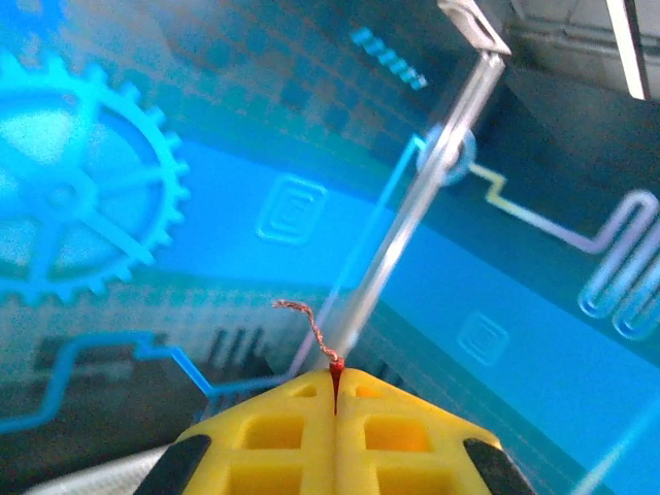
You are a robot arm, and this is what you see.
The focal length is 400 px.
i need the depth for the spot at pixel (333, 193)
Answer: Looks like 705 mm.
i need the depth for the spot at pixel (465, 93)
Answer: Looks like 772 mm.
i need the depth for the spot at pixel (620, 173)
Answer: Looks like 609 mm.
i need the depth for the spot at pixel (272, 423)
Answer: Looks like 70 mm.
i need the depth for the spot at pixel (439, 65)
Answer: Looks like 706 mm.
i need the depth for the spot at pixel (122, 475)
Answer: Looks like 599 mm.
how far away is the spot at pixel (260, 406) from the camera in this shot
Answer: 73 mm, roughly.
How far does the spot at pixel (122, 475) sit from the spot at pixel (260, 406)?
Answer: I'd say 683 mm.
